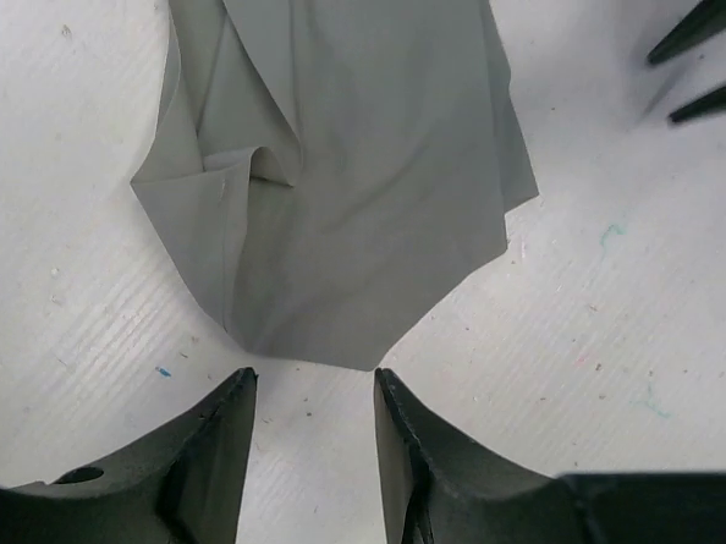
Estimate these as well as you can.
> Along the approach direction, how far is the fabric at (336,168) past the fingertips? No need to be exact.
9 centimeters
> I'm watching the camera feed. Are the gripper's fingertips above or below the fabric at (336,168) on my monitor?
below
